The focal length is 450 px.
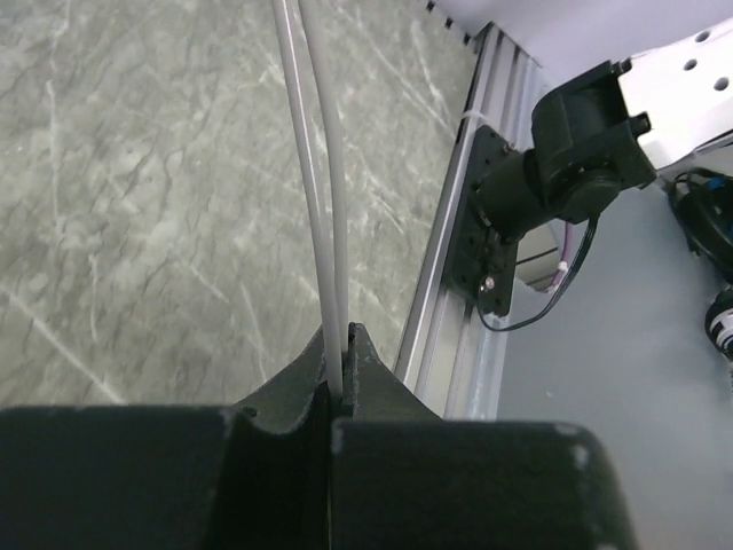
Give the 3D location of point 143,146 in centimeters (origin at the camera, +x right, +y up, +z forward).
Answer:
(-13.3, 7.9, 26.8)

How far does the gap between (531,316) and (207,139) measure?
30.9cm

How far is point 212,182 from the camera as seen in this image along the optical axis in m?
0.285

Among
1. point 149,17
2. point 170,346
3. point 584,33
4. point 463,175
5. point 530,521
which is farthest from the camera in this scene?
point 584,33

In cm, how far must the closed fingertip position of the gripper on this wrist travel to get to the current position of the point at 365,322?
16.5

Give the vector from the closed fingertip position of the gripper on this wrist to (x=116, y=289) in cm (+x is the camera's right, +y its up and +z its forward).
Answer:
(-12.5, 1.2, 8.6)

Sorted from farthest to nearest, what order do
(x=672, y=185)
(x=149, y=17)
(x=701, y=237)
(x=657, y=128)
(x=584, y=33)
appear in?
(x=672, y=185) > (x=701, y=237) > (x=584, y=33) > (x=149, y=17) > (x=657, y=128)

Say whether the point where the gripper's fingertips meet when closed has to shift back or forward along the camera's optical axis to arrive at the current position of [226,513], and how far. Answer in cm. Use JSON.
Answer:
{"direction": "back", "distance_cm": 11.3}

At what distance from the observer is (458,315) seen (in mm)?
363

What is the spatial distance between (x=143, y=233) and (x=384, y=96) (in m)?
0.249

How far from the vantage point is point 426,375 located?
326 mm

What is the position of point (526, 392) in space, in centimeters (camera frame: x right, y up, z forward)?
(13.5, -9.6, 37.4)

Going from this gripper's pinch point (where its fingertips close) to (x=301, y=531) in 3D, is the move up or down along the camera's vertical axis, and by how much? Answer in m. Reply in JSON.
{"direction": "down", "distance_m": 0.023}

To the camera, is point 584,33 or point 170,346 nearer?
point 170,346

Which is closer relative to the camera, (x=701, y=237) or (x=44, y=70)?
(x=44, y=70)

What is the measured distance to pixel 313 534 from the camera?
80 millimetres

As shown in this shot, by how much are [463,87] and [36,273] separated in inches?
16.72

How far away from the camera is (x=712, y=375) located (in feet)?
1.871

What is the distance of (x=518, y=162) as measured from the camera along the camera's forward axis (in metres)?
0.366

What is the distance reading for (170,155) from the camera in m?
0.275

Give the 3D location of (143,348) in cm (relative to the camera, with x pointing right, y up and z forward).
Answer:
(-11.6, -3.7, 23.3)

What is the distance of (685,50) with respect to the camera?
0.868ft

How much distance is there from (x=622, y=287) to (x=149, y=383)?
50.4cm

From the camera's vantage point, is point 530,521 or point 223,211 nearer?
point 530,521

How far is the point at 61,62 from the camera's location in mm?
258
